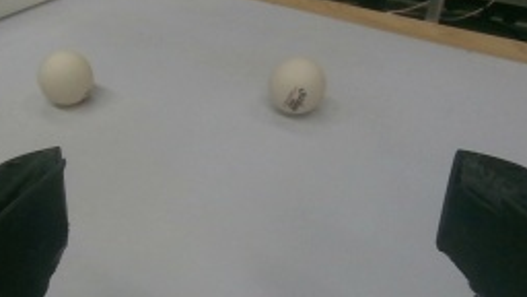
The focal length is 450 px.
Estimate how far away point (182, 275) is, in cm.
21.8
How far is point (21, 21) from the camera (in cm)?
46.5
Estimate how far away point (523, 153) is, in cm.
28.4
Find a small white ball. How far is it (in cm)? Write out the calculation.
Location: (66, 71)
Edges: (38, 78), (93, 78)
Apparent span = 93 - 38 = 55 px
Actual span ~ 3.9 cm
Depth = focal length * actual span / apparent span = 450 * 3.9 / 55 = 31.9 cm
